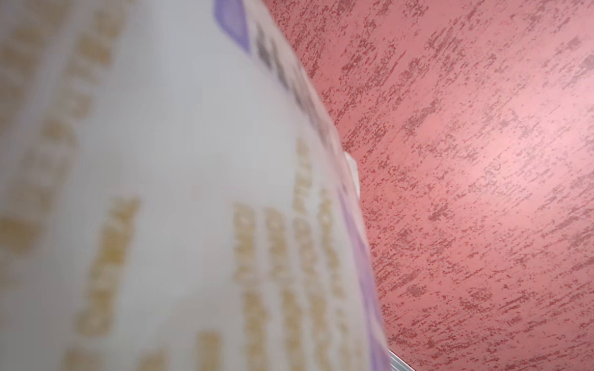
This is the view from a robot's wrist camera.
Query: Guess how far the spot at (563,40) is from the lens. Tell me briefly.
Result: In this image, the depth of the spot at (563,40) is roughly 18.5 inches.
Query: Depth of the spot at (453,193) from the viewer? Tell me briefly.
Result: The spot at (453,193) appears at a camera distance of 23.7 inches.
Query: Work out how far the spot at (429,109) is from the camera's viewpoint. Tell me briefly.
Result: The depth of the spot at (429,109) is 22.1 inches.
